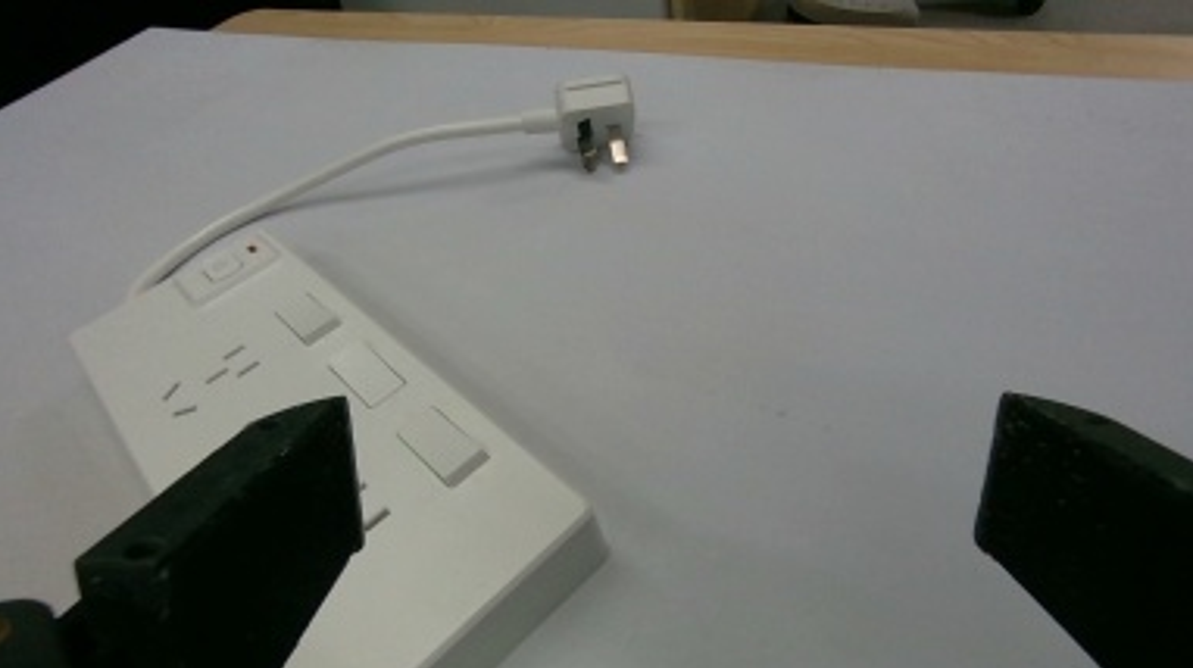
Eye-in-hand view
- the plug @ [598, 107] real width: 3 centimeters.
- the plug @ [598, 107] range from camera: 30 centimeters.
